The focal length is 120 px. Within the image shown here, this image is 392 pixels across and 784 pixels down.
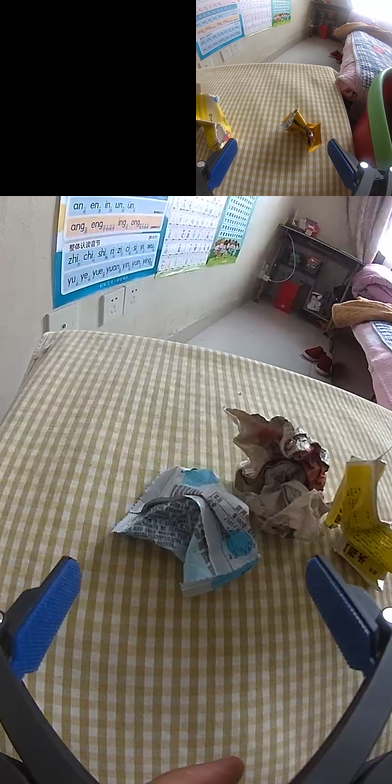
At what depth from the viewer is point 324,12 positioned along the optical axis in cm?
178.7

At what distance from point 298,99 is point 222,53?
708 millimetres

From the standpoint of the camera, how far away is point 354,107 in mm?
265

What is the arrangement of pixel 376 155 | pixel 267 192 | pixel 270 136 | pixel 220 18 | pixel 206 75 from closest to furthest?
1. pixel 376 155
2. pixel 267 192
3. pixel 270 136
4. pixel 206 75
5. pixel 220 18

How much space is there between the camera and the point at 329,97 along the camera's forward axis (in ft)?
0.83

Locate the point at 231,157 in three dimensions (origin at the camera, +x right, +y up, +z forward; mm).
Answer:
(-55, -53, 85)

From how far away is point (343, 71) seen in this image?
13.56 inches

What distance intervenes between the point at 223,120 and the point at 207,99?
5.1cm

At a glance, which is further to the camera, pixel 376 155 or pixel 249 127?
pixel 249 127

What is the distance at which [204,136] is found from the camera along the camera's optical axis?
0.17 meters

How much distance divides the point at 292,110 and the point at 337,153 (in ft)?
0.48

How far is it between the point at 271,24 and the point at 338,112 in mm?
1121

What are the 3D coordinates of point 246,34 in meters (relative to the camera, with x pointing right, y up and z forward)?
(-0.355, 0.507, 0.788)

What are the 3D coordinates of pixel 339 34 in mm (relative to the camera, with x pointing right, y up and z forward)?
(508, 702, 1109)

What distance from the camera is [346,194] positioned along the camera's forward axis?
0.12 m

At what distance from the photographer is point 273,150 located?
167 millimetres

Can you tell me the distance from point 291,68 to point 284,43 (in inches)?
47.92

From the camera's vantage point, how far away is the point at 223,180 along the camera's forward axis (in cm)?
12.1

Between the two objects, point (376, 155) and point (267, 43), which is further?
point (267, 43)

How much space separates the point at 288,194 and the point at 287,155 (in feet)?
0.20

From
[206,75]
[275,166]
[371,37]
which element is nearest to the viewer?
[275,166]

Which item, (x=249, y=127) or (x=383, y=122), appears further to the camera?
(x=249, y=127)

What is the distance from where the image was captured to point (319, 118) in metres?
0.21
